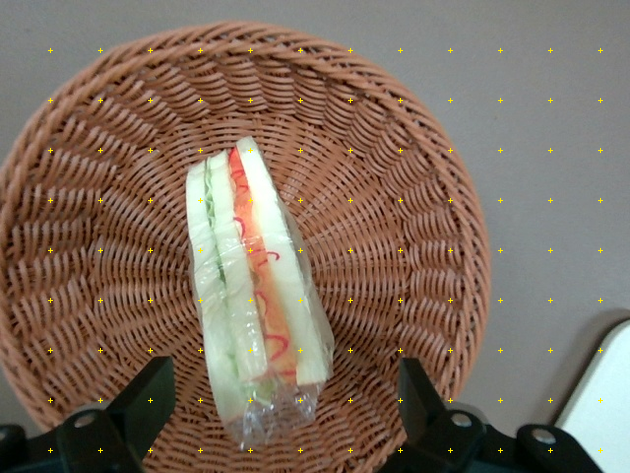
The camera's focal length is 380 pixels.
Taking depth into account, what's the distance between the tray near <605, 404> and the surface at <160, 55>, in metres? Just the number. 0.392
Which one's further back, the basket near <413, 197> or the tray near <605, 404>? tray
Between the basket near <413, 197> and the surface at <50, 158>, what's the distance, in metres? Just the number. 0.215
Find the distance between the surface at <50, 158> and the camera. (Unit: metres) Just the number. 0.215
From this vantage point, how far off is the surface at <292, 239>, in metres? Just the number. 0.197
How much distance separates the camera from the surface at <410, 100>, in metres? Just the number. 0.208
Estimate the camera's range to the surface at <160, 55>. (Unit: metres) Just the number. 0.201
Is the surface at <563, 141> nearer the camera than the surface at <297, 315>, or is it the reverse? surface at <297, 315>
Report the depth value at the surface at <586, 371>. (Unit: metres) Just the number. 0.293
